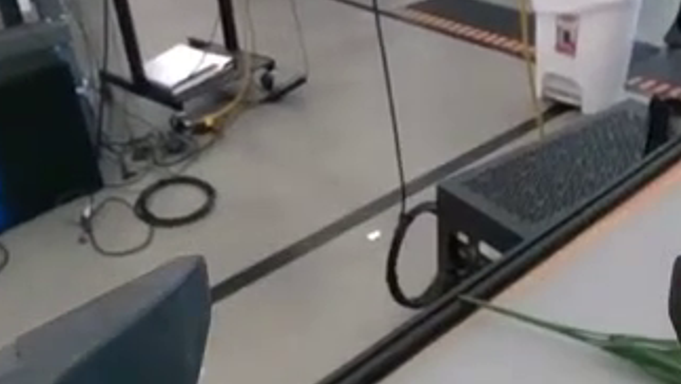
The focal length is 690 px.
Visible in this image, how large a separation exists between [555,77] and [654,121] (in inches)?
79.70

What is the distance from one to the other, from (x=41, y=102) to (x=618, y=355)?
2.174m

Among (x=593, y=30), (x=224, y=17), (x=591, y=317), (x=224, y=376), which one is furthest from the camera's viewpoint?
(x=224, y=17)

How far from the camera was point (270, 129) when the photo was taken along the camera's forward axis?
2.873 meters

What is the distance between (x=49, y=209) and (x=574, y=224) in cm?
217.4

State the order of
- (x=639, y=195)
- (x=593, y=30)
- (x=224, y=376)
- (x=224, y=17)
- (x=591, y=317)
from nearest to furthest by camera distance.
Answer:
1. (x=591, y=317)
2. (x=639, y=195)
3. (x=224, y=376)
4. (x=593, y=30)
5. (x=224, y=17)

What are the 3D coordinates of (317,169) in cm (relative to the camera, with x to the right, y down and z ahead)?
(-8.3, -8.4, 256.9)

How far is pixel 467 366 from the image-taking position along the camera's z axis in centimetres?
55.1

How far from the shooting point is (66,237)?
2314mm

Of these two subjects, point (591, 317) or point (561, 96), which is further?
point (561, 96)

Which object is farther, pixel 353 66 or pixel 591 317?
pixel 353 66

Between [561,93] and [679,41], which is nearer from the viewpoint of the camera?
[561,93]

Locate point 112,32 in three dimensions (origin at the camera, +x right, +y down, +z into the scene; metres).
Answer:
(-1.078, -0.758, 3.294)

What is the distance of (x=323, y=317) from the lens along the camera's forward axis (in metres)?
1.880

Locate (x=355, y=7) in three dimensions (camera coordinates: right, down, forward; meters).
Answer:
(0.096, -1.132, 4.178)

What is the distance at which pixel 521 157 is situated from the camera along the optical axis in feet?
4.558

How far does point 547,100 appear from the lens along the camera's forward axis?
2940 mm

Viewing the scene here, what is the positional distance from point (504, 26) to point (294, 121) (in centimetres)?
144.2

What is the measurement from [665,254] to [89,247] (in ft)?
6.449

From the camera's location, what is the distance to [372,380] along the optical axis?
541 millimetres

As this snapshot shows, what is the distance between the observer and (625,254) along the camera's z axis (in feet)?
2.139

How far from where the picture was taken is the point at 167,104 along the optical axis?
9.405ft

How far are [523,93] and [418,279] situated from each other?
149.4cm
